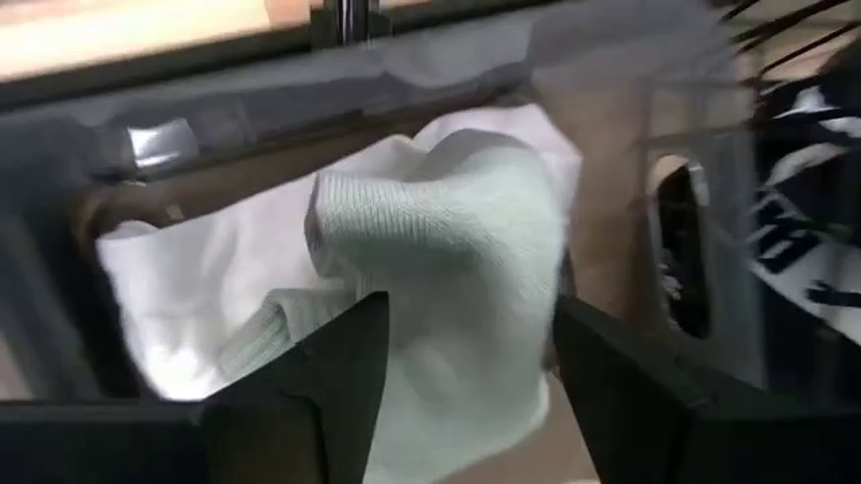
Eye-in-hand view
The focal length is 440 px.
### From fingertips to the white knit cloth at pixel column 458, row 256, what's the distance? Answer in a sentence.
The white knit cloth at pixel column 458, row 256 is 0.7 inches away.

